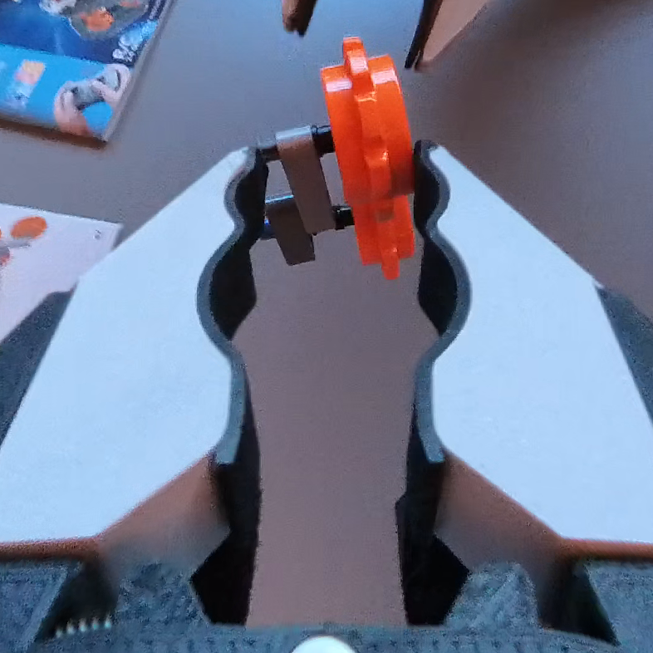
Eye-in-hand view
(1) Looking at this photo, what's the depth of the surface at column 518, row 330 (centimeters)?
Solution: approximately 8.8 cm
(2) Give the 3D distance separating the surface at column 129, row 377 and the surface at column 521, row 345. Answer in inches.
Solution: approximately 1.9 in
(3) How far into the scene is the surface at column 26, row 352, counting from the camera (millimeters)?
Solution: approximately 87 mm
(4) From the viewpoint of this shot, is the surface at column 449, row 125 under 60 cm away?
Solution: yes
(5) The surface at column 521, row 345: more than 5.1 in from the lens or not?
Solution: no
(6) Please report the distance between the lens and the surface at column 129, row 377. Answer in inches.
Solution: approximately 3.3 in
